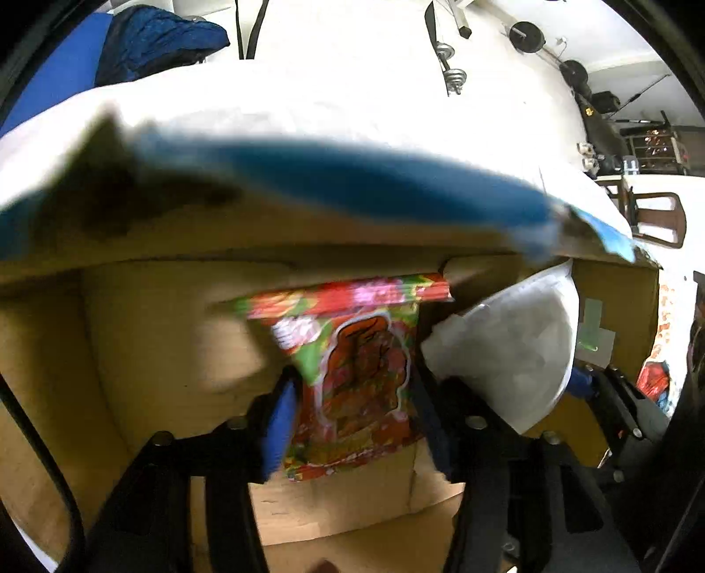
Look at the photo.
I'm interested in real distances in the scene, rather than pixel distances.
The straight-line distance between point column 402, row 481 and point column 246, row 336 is 167 mm.
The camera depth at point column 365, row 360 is 110 mm.
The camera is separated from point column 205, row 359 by 114 mm.
